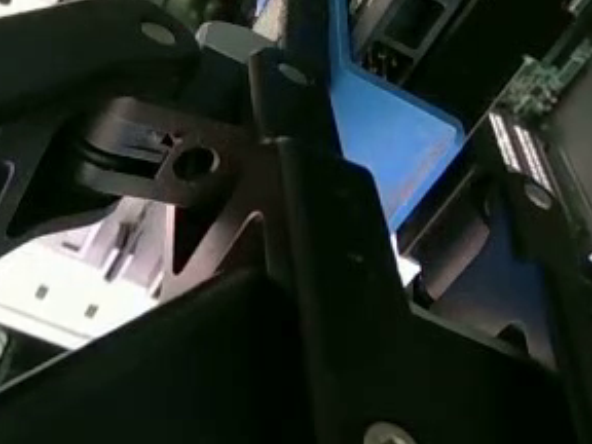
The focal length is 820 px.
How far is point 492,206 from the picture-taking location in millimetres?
129

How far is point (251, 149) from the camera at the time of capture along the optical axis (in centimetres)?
10.5

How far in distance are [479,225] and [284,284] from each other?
5.5 cm

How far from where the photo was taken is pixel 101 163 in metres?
0.10

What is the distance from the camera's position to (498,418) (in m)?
0.09

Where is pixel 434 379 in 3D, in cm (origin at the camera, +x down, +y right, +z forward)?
(1.5, 1.3, 8.0)

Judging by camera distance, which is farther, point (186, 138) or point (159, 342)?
point (186, 138)

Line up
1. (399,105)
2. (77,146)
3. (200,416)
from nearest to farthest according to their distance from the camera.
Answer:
1. (200,416)
2. (77,146)
3. (399,105)

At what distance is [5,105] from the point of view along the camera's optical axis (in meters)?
0.09

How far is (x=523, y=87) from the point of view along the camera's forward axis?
486mm

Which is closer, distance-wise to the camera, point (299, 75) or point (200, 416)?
point (200, 416)

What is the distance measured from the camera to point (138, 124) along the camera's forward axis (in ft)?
0.34

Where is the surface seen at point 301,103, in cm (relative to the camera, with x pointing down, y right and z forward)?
(-1.7, 0.1, 11.3)

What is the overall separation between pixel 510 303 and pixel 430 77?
0.05 metres

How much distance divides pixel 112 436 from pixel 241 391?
0.01m

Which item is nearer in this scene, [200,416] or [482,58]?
[200,416]

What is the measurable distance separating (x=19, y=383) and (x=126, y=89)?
0.147ft

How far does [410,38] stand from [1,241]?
0.256ft

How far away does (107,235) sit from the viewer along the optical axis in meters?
0.57

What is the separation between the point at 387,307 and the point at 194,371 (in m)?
0.02

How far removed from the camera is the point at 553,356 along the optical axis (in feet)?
0.31

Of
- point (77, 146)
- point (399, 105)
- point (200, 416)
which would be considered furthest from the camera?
point (399, 105)

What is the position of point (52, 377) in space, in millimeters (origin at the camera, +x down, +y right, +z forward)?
(13, -20, 70)
